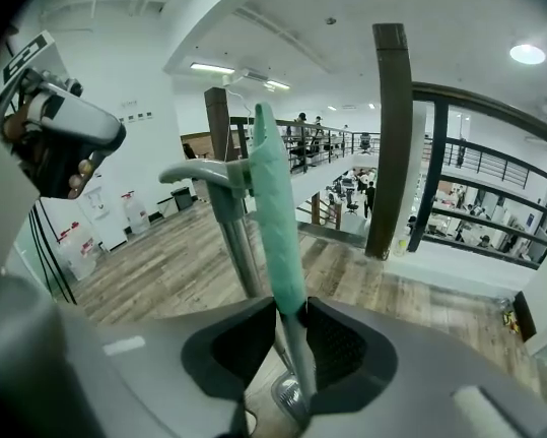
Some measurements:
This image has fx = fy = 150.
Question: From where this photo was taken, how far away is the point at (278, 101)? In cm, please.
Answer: It's about 524.5 centimetres away.

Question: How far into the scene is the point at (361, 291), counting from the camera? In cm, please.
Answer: 66.5 centimetres.

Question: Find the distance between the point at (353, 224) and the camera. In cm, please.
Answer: Around 518.1 centimetres.

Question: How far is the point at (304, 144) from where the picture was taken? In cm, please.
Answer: Roughly 258.8 centimetres from the viewpoint.

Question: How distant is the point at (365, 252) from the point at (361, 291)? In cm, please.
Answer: Roughly 29.4 centimetres.

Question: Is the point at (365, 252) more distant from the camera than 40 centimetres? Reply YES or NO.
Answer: YES.

